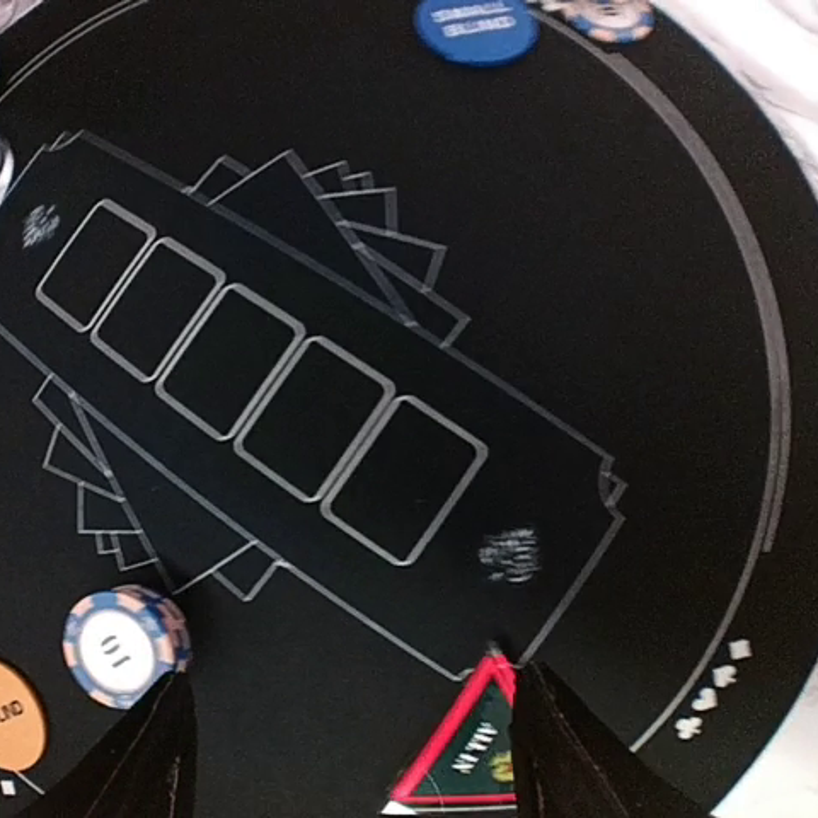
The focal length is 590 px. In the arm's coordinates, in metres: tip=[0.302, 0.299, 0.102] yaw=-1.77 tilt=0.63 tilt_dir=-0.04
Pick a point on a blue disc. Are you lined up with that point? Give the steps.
Blue disc: at (493, 33)
Going straight down, the gripper lands at: (383, 615)
Offset right in the image ≈ 0.050 m
Offset up in the image ≈ 0.216 m
Image right, in the arm's axes = (cos(yaw), sin(yaw)) = (cos(-1.77), sin(-1.77)) = (-0.198, -0.980)
Image up, in the arm's axes = (-sin(yaw), cos(yaw)) = (0.980, -0.198)
Move = offset right × image right + offset up × image up = 0.050 × (-0.198, -0.980) + 0.216 × (0.980, -0.198) = (0.202, -0.092) m
New position = tip + move = (0.302, 0.299) + (0.202, -0.092) = (0.504, 0.207) m
Distance to move = √(0.202² + (-0.092)²) = 0.222 m
Lined up (within 0.02 m)? 0.222 ≥ 0.02, so no
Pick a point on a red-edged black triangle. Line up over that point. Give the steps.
Red-edged black triangle: at (462, 771)
Going straight down, the gripper lands at: (383, 615)
Offset right in the image ≈ 0.026 m
Offset up in the image ≈ -0.055 m
Image right, in the arm's axes = (cos(yaw), sin(yaw)) = (cos(-1.77), sin(-1.77)) = (-0.198, -0.980)
Image up, in the arm's axes = (-sin(yaw), cos(yaw)) = (0.980, -0.198)
Move = offset right × image right + offset up × image up = 0.026 × (-0.198, -0.980) + (-0.055) × (0.980, -0.198) = (-0.059, -0.015) m
New position = tip + move = (0.302, 0.299) + (-0.059, -0.015) = (0.243, 0.284) m
Distance to move = √((-0.059)² + (-0.015)²) = 0.061 m
Lined up before the move (within 0.02 m)? 0.061 ≥ 0.02, so no
